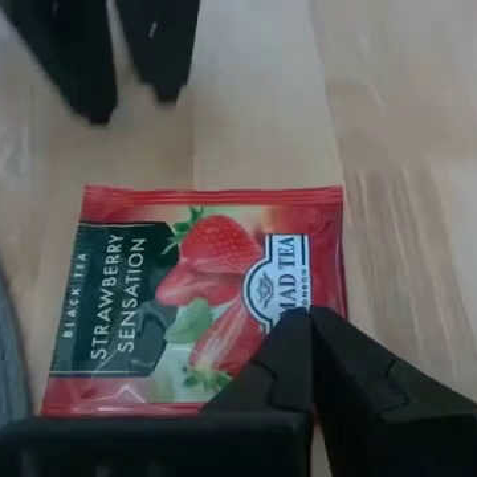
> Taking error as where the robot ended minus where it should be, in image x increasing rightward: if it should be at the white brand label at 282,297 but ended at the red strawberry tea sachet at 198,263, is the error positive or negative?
negative
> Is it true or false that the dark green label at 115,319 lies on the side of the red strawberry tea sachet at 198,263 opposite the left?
false
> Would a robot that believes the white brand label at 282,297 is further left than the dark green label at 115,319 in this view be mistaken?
yes
